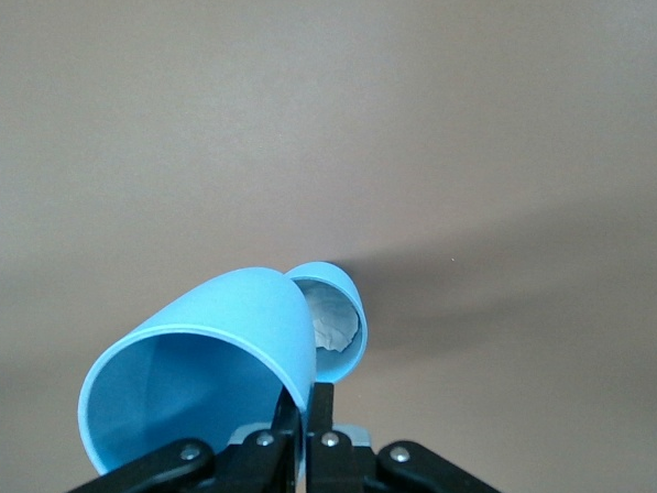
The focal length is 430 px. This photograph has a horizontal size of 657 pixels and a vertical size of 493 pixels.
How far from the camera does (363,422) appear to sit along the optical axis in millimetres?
397

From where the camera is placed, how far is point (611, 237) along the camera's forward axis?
13.84 inches

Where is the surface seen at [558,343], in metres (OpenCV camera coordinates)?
(0.205, 0.087, 0.370)

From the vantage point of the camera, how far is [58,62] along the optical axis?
36.6 cm

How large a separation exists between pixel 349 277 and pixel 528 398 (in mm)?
202

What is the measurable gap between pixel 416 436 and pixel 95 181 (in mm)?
375

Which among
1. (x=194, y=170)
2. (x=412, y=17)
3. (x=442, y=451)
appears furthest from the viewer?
(x=442, y=451)

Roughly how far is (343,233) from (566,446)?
28.7cm

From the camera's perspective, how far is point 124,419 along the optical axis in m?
0.150

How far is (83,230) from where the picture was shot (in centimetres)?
39.0

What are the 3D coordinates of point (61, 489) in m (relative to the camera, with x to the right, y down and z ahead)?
(-0.277, 0.251, 0.438)

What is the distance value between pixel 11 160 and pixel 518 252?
454 millimetres

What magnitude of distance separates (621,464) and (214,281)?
43.0cm

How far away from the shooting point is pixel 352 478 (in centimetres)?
9.6

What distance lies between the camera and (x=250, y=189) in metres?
0.371

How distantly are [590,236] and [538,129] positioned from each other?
3.97 inches

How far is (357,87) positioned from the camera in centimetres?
34.9

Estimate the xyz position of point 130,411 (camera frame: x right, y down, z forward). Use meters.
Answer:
(-0.072, 0.060, 0.153)

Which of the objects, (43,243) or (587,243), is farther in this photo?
(43,243)

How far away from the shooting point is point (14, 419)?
1.405 feet

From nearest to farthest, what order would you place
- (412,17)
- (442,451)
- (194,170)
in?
(412,17) < (194,170) < (442,451)

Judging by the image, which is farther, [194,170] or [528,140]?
[194,170]

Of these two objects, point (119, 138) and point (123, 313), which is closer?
point (119, 138)
